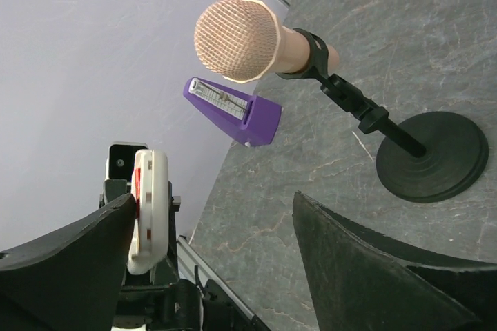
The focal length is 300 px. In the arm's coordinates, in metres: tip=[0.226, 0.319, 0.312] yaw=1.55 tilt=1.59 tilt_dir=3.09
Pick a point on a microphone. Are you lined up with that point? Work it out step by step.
Microphone: pixel (433, 151)
Spot straight below the gripper: (464, 306)
Error right in the picture ≈ 0.055 m, after correcting for the viewing angle (in raw pixels, the point is left of the landing spot)
Error up in the picture ≈ 0.149 m
Picture right, in the arm's axes = (cos(yaw), sin(yaw)) = (cos(1.55), sin(1.55)) = (0.021, 1.000)
Picture up, in the arm's axes = (-sin(yaw), cos(yaw)) = (-1.000, 0.021)
Move = error right × picture right + error up × picture up = 0.055 × (0.021, 1.000) + 0.149 × (-1.000, 0.021) = (-0.148, 0.058) m
New position = tip + move = (0.226, 0.319) + (-0.148, 0.058) = (0.078, 0.377) m
Length of the move = √((-0.148)² + 0.058²) = 0.159 m
Lined up (within 0.02 m)? 0.159 ≥ 0.02, so no
